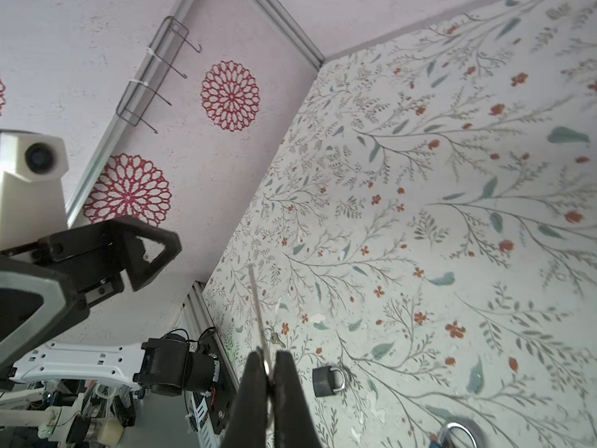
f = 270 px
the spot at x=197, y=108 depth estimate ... 68.0 cm.
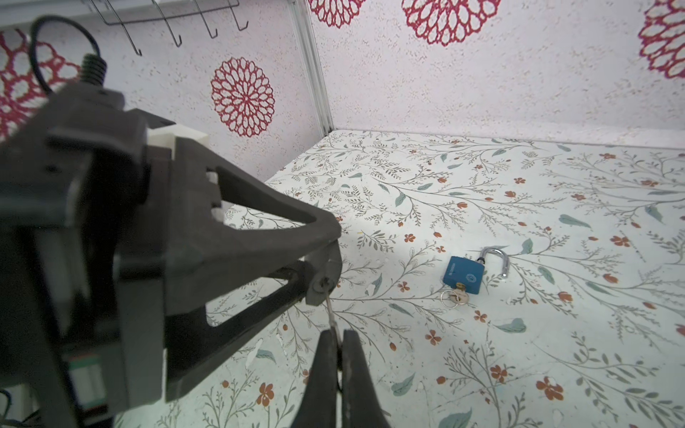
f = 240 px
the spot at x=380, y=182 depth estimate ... 48.1 cm.
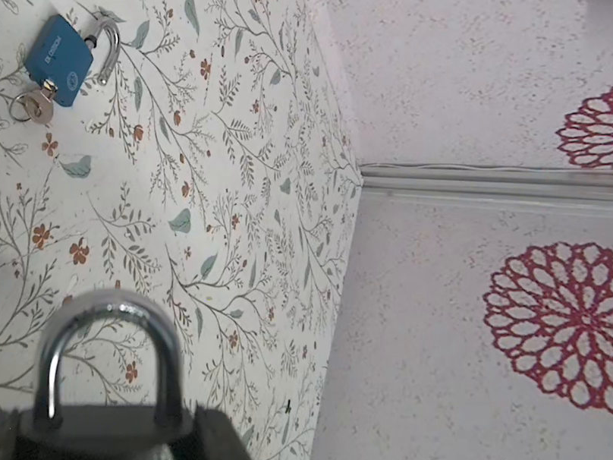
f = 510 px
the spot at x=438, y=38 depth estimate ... 73.9 cm.
